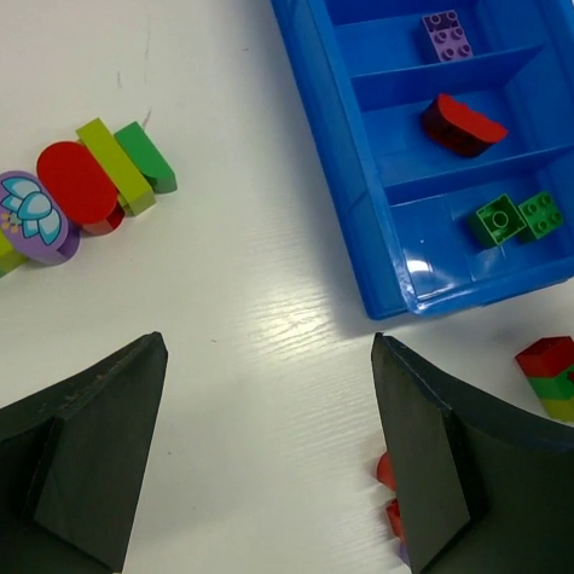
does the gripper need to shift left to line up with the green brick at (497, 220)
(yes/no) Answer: No.
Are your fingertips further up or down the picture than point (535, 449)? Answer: Up.
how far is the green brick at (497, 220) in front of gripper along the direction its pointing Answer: 204 millimetres.
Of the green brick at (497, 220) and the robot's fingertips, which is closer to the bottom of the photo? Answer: The robot's fingertips.
